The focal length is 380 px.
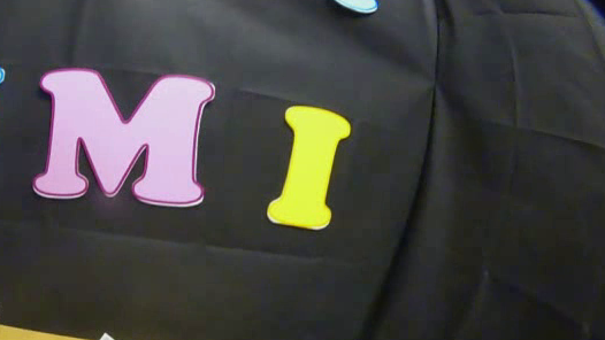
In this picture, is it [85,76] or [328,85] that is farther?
[328,85]

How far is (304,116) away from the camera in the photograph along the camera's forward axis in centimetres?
85.5

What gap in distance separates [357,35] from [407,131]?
0.298m

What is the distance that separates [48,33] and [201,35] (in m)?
0.321

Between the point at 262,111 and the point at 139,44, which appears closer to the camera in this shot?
the point at 139,44

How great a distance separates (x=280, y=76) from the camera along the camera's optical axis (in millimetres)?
826

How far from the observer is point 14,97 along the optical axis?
60.0 cm

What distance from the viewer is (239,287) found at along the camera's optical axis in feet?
2.669

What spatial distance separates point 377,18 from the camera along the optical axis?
93.3 centimetres

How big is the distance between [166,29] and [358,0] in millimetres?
513

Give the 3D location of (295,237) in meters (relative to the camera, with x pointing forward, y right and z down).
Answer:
(0.862, -0.015, 0.174)

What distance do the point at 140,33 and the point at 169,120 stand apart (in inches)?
8.92

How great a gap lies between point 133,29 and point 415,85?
707mm

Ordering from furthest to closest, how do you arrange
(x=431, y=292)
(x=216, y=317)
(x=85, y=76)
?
1. (x=431, y=292)
2. (x=216, y=317)
3. (x=85, y=76)

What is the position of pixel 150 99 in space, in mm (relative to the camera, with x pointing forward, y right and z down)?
(715, -292, -174)

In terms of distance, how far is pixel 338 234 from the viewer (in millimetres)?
914

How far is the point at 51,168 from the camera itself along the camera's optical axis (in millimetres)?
637

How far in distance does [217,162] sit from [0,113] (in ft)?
1.566

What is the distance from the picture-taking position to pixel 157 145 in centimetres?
72.5

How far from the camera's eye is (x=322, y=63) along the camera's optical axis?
0.868 metres

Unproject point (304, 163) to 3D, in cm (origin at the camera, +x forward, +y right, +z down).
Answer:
(86.1, 0.5, -1.6)

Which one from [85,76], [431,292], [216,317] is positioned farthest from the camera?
[431,292]
